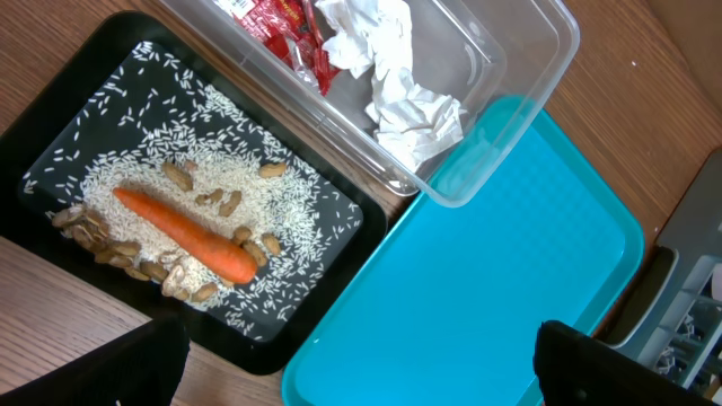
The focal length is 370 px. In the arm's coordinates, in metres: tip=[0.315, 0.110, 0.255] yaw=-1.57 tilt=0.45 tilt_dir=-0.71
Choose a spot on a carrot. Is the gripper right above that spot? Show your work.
Carrot: pixel (221, 255)
Spot straight below the gripper: (278, 207)
Error right in the image ≈ -0.050 m
Error up in the image ≈ -0.035 m
Image right, in the arm's axes = (cos(yaw), sin(yaw)) = (cos(-1.57), sin(-1.57)) = (0.001, -1.000)
Image up, in the arm's axes = (-sin(yaw), cos(yaw)) = (1.000, 0.001)
Move = error right × image right + error up × image up = -0.050 × (0.001, -1.000) + (-0.035) × (1.000, 0.001) = (-0.035, 0.050) m
New position = tip + move = (0.315, 0.110) + (-0.035, 0.050) = (0.280, 0.160) m
Length of the move = √((-0.035)² + 0.050²) = 0.061 m
Lined up (within 0.02 m)? 0.061 ≥ 0.02, so no
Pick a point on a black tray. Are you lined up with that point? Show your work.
Black tray: pixel (129, 28)
Spot straight below the gripper: (278, 207)
Error right in the image ≈ -0.113 m
Error up in the image ≈ 0.145 m
Image right, in the arm's axes = (cos(yaw), sin(yaw)) = (cos(-1.57), sin(-1.57)) = (0.001, -1.000)
Image up, in the arm's axes = (-sin(yaw), cos(yaw)) = (1.000, 0.001)
Move = error right × image right + error up × image up = -0.113 × (0.001, -1.000) + 0.145 × (1.000, 0.001) = (0.145, 0.113) m
New position = tip + move = (0.315, 0.110) + (0.145, 0.113) = (0.460, 0.223) m
Length of the move = √(0.145² + 0.113²) = 0.184 m
Lined up (within 0.02 m)? 0.184 ≥ 0.02, so no
